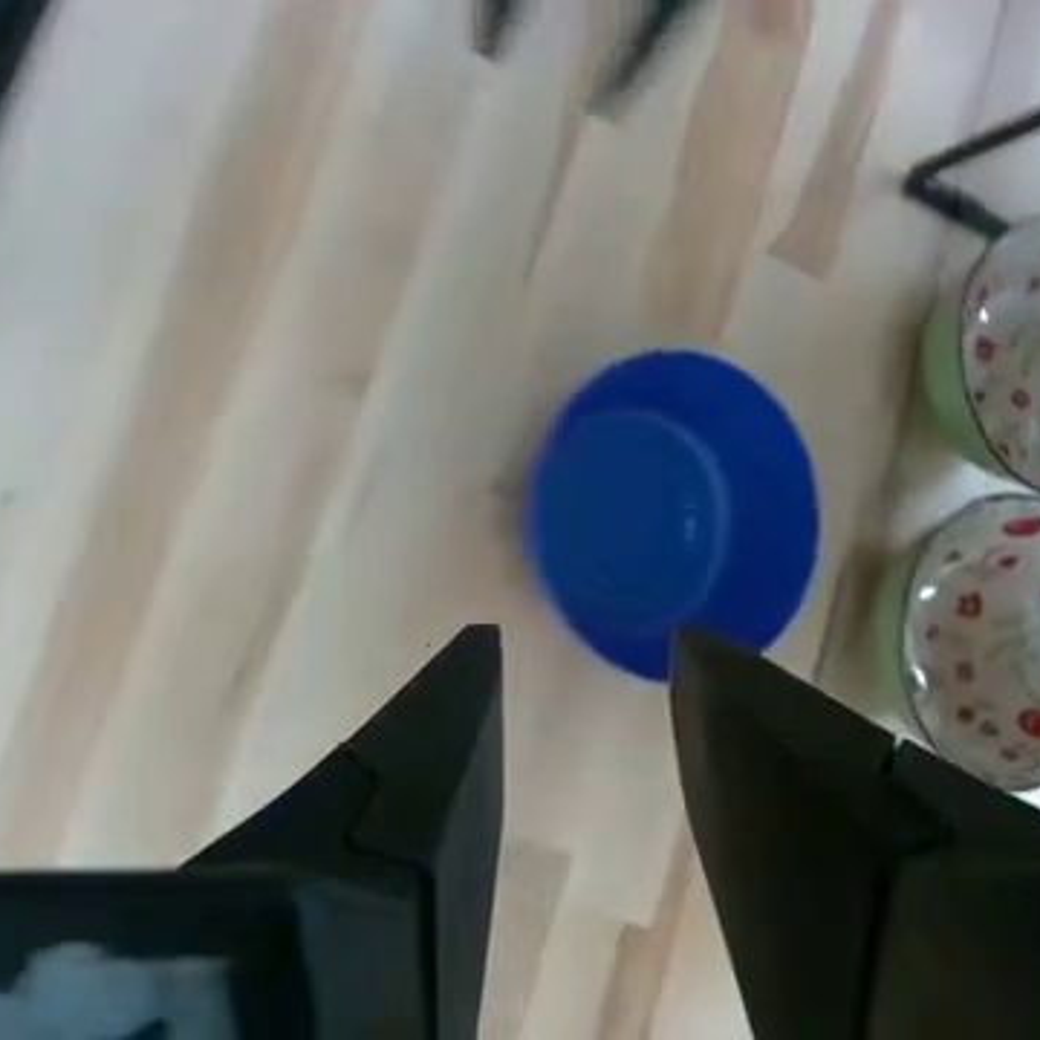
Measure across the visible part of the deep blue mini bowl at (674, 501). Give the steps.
True size ≈ 11.0 cm
Opposite edges: (534, 553), (810, 469)
Size in pixels = √((810 − 534)² + (553 − 469)²) = 288 px
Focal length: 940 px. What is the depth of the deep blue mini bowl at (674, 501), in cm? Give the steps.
Depth = focal length × true size ÷ size in pixels = 940 × 11.0 ÷ 288 = 35.9 cm
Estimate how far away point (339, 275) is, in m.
0.339
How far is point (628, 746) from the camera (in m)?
0.372
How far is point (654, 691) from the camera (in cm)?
37.8
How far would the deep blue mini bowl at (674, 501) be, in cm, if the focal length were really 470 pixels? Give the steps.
Depth = focal length × true size ÷ size in pixels = 470 × 11.0 ÷ 288 = 18.0 cm
